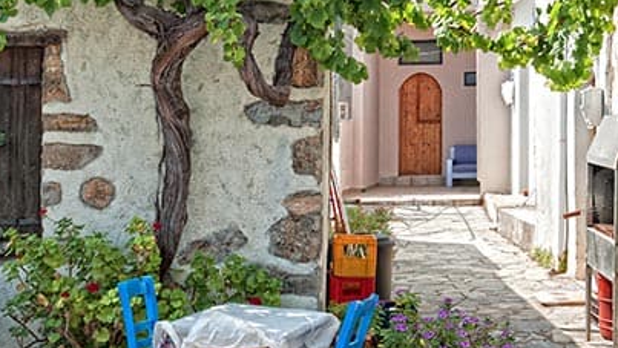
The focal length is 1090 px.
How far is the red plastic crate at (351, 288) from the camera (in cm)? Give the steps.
Edges: (327, 289), (376, 291)
True span ≈ 29.7 cm
Apparent span = √((376 - 327)² + (291 - 289)²) = 49 px
Distance = focal length × true span / apparent span = 1090 × 29.7 / 49 = 660.7 cm
